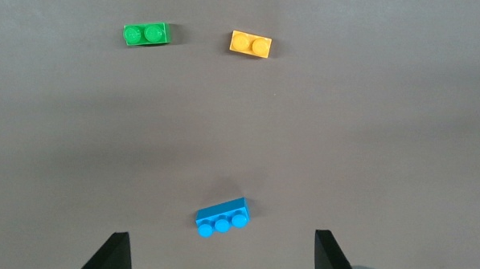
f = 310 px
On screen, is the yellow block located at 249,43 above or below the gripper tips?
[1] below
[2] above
2
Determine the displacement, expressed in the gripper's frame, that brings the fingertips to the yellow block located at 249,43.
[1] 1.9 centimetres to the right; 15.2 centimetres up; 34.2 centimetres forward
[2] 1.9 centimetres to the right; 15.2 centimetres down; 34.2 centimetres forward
1
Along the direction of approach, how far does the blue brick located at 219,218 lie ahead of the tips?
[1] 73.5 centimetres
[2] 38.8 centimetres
2
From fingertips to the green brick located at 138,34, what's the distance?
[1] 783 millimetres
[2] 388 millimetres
2
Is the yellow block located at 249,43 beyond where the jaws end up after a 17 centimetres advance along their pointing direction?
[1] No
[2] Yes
2
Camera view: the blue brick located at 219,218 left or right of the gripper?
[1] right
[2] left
2
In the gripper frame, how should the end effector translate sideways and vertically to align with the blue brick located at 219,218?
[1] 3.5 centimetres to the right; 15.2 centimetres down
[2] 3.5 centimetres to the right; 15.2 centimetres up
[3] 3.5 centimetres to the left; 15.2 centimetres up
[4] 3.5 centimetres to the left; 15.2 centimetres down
4
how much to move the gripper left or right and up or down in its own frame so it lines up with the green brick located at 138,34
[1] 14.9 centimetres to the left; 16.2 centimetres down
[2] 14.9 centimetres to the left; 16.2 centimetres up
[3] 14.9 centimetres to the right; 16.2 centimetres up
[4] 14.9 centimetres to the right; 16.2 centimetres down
2
